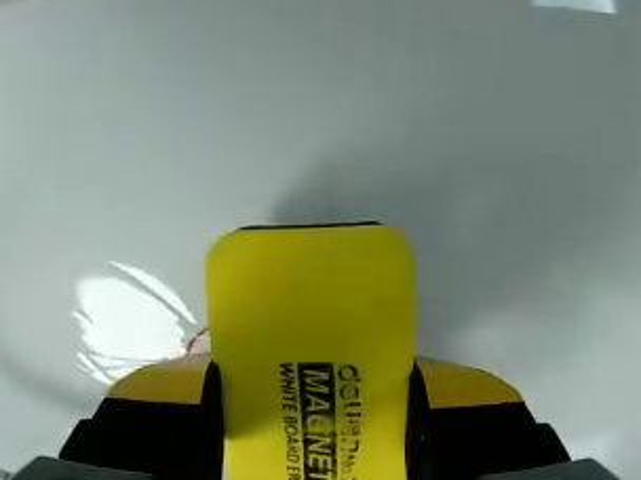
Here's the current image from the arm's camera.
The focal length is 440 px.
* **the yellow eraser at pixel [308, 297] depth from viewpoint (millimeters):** 97
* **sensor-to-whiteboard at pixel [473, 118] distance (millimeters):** 141
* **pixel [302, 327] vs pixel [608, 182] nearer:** pixel [302, 327]
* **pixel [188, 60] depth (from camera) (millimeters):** 140
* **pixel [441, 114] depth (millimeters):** 141
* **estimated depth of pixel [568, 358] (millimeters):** 152
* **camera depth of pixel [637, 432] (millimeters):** 156
